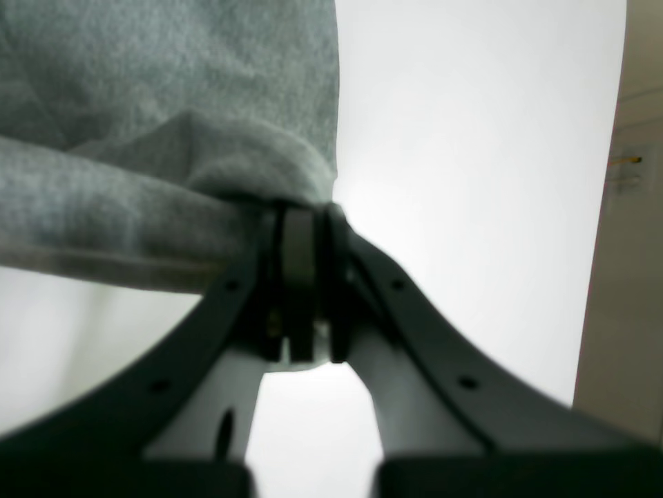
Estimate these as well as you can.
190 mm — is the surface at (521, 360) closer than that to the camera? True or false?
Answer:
False
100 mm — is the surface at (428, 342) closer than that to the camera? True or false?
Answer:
True
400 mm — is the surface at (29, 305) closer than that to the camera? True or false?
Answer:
True
